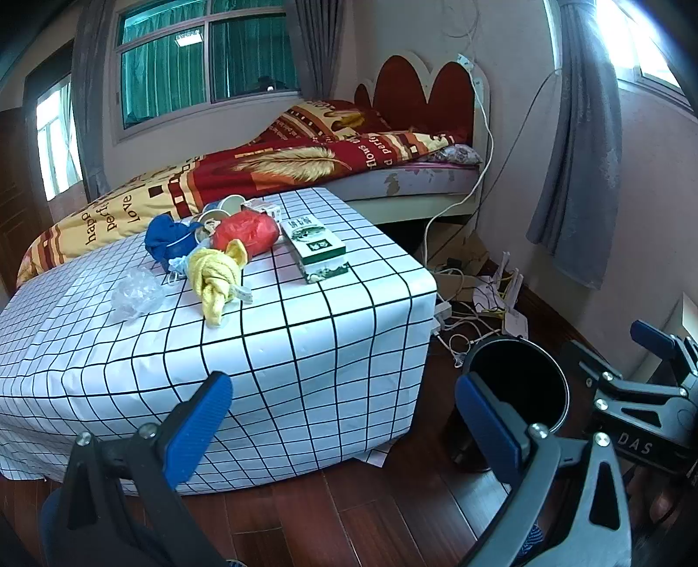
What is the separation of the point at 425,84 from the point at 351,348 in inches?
55.32

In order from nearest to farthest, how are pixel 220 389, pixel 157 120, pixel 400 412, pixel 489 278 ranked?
pixel 220 389
pixel 400 412
pixel 489 278
pixel 157 120

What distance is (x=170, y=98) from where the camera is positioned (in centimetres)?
138.0

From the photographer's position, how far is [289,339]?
0.26 m

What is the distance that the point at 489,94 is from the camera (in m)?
0.73

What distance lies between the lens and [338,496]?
456mm

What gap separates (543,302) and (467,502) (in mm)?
787

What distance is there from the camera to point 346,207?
1.774 feet

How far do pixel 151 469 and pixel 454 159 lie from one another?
3.639 ft

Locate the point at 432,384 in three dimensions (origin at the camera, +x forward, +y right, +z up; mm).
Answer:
(688, 258, -244)

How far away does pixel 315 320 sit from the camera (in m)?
0.27

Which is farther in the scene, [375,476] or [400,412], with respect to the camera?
[375,476]

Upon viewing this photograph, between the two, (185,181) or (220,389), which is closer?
(220,389)

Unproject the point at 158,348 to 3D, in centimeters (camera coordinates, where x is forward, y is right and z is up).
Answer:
(23.6, -19.7, -5.6)

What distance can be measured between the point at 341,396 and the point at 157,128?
235.1 centimetres

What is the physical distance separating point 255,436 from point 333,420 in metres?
0.12

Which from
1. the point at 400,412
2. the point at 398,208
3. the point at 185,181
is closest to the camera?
the point at 400,412

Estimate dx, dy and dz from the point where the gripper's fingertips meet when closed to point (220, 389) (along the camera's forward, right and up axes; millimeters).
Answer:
(-27, -53, -6)

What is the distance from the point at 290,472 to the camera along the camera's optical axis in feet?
1.38

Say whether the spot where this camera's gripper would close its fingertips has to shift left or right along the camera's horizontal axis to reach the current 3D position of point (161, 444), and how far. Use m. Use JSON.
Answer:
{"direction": "left", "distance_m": 0.058}

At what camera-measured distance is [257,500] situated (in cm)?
43.6

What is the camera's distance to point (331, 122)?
1325 mm

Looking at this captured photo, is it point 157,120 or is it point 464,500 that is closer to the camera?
point 464,500

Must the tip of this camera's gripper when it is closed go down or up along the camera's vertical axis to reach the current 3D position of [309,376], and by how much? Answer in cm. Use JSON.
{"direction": "down", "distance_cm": 5.6}

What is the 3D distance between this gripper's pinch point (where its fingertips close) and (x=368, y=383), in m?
0.24

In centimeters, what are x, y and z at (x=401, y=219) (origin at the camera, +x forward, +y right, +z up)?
(95.3, 22.8, 29.2)

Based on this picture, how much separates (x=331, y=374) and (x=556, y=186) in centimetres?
79.2
